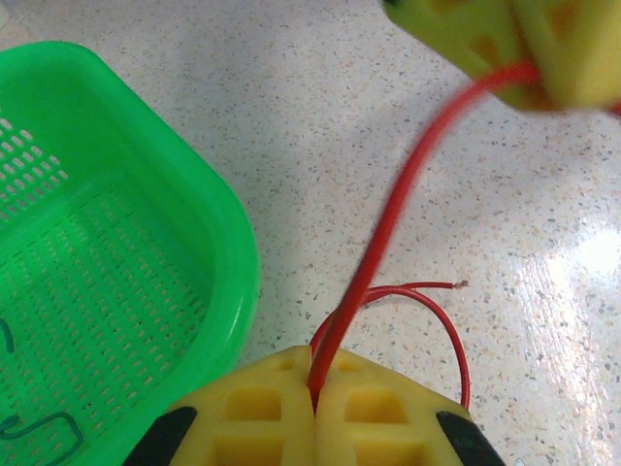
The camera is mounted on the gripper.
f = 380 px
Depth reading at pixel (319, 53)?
33.1 centimeters
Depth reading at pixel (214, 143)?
30.2 centimeters
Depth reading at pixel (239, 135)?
30.1 centimeters
